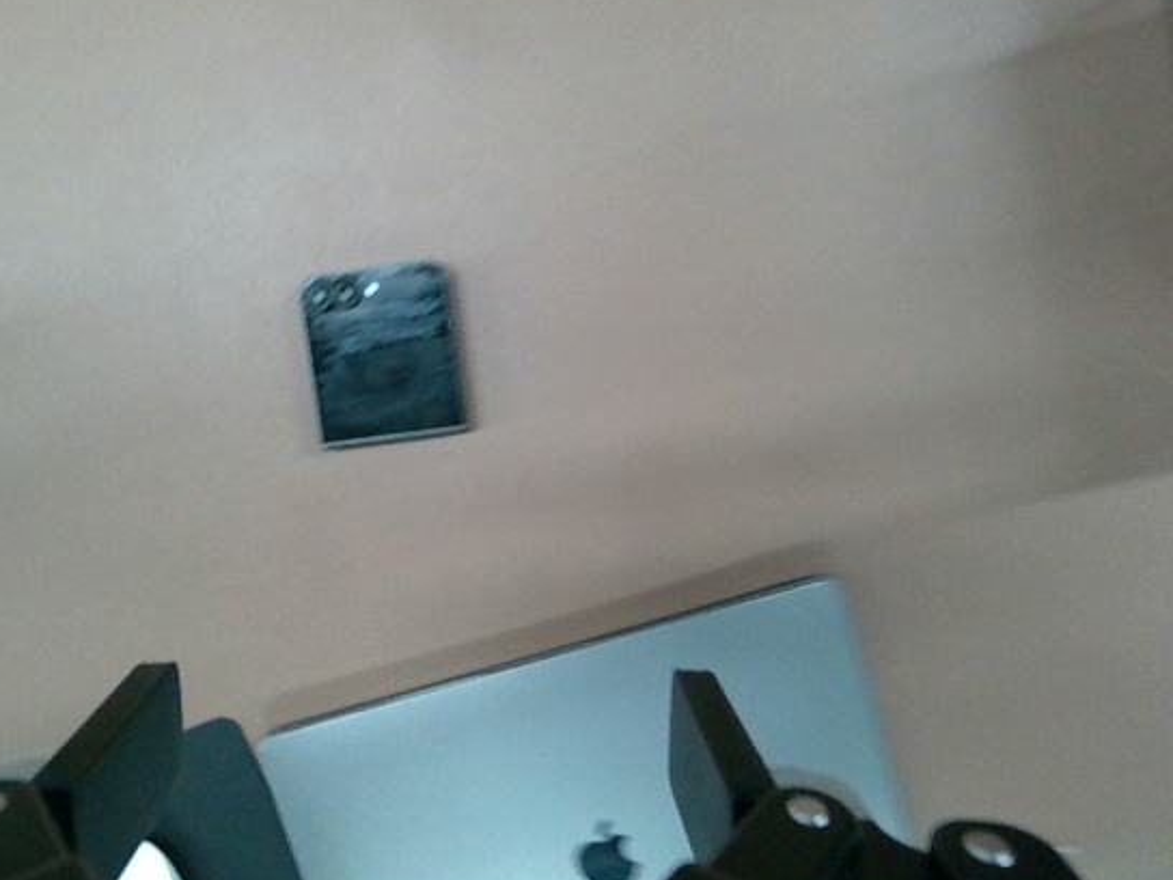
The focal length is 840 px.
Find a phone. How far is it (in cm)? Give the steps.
Position in the image: (380, 324)
Endpoints: (372, 268), (395, 441)
Size in pixels = √((395 − 372)² + (441 − 268)²) = 175 px
Actual size ≈ 8.5 cm
Depth = focal length × actual size / size in pixels = 840 × 8.5 / 175 = 40.8 cm
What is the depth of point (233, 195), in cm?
40.9
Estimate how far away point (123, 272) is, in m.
0.414
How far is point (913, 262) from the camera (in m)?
0.402
